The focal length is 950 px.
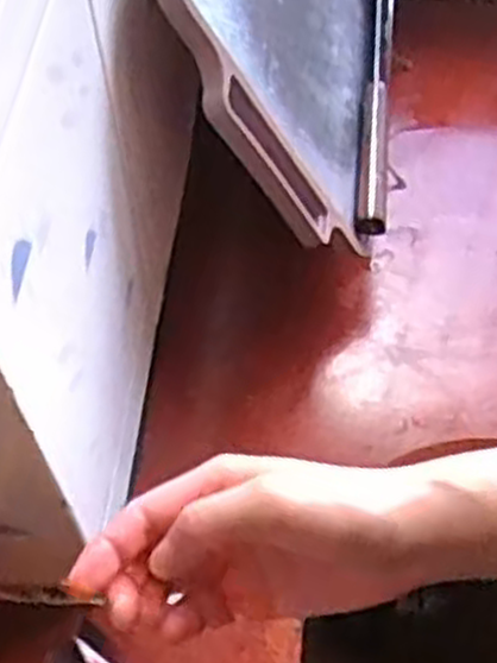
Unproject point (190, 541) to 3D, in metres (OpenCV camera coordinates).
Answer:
(-0.022, 0.080, 0.370)

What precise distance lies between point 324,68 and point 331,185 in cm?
9.1

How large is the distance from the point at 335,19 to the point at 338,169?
0.427 ft

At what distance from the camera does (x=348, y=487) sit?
0.385 meters

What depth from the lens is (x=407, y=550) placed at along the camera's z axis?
14.95 inches

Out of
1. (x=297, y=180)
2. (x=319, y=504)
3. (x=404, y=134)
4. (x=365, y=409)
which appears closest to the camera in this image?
(x=319, y=504)

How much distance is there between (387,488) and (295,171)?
0.888 ft

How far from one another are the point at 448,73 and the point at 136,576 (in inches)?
23.89

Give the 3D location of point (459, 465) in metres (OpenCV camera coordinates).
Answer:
(0.087, 0.055, 0.397)

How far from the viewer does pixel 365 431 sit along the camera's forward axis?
2.208 feet

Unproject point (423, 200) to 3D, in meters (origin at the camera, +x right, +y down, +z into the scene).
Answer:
(0.145, -0.108, 0.778)

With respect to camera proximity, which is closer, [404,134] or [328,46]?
[328,46]

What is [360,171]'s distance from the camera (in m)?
0.691

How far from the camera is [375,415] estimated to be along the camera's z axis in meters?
0.676

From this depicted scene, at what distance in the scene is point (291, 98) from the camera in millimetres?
609

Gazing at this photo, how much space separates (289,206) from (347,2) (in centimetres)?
24.0

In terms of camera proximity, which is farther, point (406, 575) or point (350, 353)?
point (350, 353)

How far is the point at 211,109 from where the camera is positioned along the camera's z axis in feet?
1.757

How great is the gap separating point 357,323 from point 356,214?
9.3cm

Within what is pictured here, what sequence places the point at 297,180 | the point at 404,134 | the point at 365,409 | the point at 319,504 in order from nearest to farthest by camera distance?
the point at 319,504 → the point at 297,180 → the point at 365,409 → the point at 404,134

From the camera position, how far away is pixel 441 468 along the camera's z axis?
1.290 ft

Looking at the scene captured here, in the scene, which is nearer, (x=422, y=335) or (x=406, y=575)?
(x=406, y=575)

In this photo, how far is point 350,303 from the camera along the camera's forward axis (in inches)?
28.43
